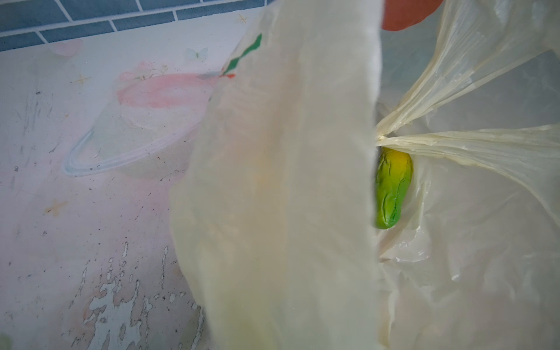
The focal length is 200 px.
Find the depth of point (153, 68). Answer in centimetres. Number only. 34.7
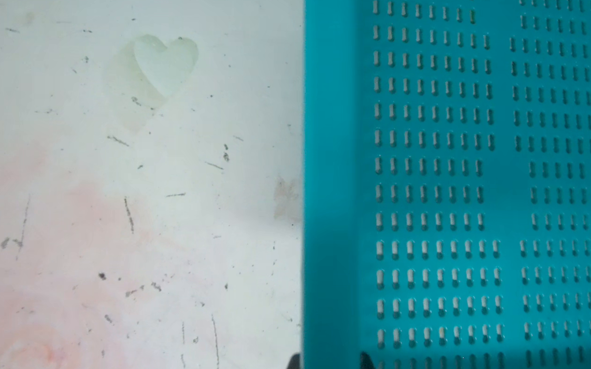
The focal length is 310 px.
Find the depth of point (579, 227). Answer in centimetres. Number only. 15.5
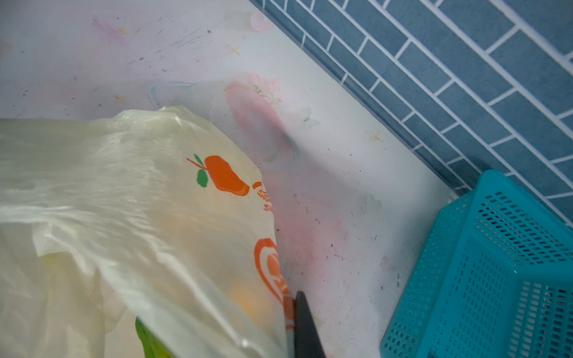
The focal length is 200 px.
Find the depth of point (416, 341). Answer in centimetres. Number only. 25.2
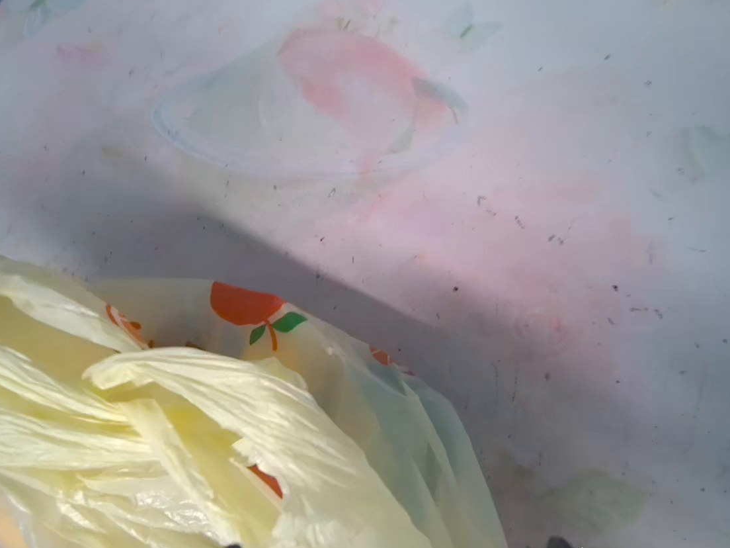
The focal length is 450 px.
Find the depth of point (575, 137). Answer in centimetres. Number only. 31.0
